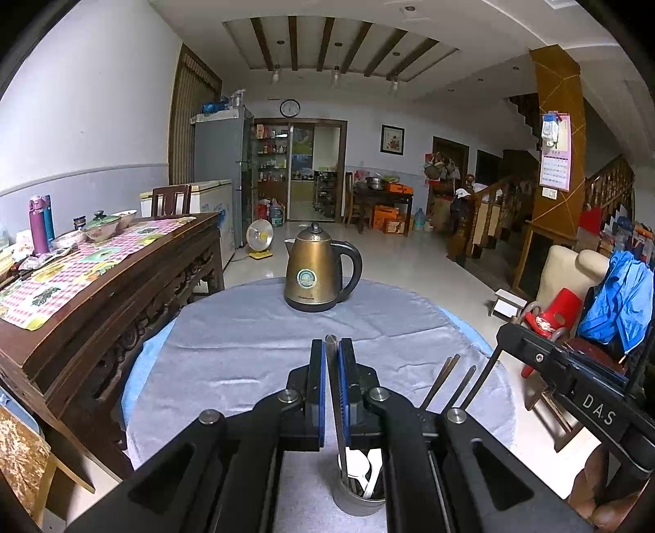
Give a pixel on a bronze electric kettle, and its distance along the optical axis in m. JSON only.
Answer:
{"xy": [317, 274], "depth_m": 0.667}

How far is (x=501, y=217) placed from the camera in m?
2.854

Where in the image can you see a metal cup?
(360,508)

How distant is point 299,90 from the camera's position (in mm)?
3657

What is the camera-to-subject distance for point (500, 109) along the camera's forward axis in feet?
10.413

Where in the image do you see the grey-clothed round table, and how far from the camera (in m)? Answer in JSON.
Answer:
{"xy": [245, 349], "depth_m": 0.533}

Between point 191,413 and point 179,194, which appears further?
point 179,194

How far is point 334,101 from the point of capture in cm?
381.8

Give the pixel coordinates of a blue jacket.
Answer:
[622, 303]

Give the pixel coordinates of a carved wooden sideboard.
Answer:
(102, 295)

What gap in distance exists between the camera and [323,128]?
4253mm

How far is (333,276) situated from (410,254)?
281.8 cm

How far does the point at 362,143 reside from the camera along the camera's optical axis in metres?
4.258

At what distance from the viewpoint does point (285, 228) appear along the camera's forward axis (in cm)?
413.0

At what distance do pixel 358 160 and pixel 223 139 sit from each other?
2.744 metres

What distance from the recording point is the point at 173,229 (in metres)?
0.711

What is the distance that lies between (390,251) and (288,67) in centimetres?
331.6

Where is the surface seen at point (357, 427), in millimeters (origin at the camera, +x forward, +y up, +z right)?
(68, -45, 9)

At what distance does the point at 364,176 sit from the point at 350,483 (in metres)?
4.811

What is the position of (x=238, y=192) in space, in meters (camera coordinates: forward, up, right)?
(2.752, 1.072, -1.059)

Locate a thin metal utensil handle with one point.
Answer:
[329, 339]

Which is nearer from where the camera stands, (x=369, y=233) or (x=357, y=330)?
(x=357, y=330)

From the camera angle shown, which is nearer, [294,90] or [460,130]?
[294,90]
